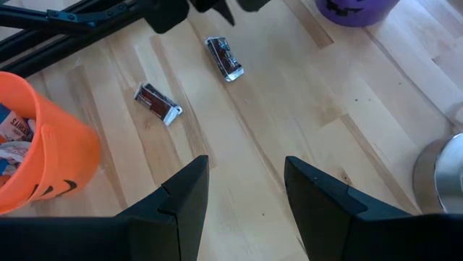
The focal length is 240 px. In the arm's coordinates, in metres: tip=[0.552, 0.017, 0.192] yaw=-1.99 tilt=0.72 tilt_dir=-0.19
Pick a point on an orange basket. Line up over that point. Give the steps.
Orange basket: at (51, 156)
Spot straight below the gripper: (270, 196)
Offset right in the picture ≈ -0.208 m
Offset up in the picture ≈ 0.031 m
Picture right, in the arm's axes = (cos(yaw), sin(yaw)) = (cos(-1.99), sin(-1.99)) = (-0.407, -0.913)
Picture up, in the arm's axes = (-sin(yaw), cos(yaw)) = (0.913, -0.407)
Move = offset right × picture right + offset up × picture up = -0.208 × (-0.407, -0.913) + 0.031 × (0.913, -0.407) = (0.113, 0.177) m
New position = tip + move = (0.552, 0.017) + (0.113, 0.177) = (0.665, 0.194) m
Length of the move = √(0.113² + 0.177²) = 0.210 m
Lined up already (within 0.02 m)? 0.210 ≥ 0.02, so no
